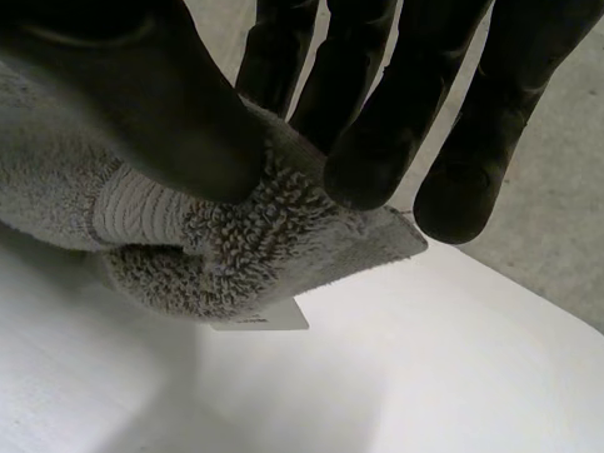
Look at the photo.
* **camera range to point (559,159) (m):** 0.62
* **camera range to point (513,305) (m):** 0.57
* **camera range to point (443,252) (m):** 0.61
* **camera range to point (568,263) (m):** 0.64
* **camera range to point (548,273) (m):** 0.65
